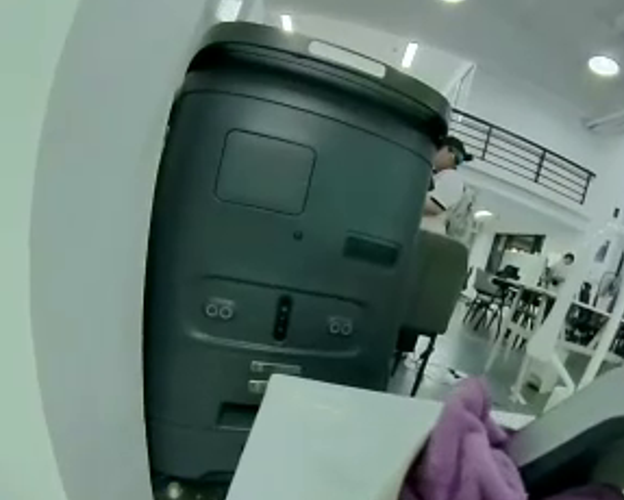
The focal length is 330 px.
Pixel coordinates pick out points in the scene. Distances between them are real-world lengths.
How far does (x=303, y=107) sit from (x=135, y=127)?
26.4cm

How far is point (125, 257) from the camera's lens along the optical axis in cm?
46.1

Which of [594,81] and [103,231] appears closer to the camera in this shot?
[103,231]

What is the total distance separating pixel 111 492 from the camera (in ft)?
1.343

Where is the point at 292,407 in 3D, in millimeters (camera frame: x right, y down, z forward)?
(-30, 196, 383)

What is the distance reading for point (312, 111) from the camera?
0.574m

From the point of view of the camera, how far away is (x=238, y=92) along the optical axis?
0.561 m

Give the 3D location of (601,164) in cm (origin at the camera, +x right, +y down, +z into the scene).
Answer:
(517.8, -199.4, 485.0)

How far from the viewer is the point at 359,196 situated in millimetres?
605

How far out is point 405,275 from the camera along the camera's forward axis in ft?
2.182

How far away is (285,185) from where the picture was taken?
22.84 inches

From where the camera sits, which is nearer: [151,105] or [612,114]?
[151,105]

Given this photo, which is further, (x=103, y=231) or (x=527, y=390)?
(x=527, y=390)

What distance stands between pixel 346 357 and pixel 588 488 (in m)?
0.570

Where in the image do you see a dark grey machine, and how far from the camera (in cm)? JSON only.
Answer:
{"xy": [283, 275], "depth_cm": 59.2}

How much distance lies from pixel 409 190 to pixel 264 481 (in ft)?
1.830

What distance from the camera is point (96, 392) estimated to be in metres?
0.401

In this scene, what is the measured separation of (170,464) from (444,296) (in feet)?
3.523
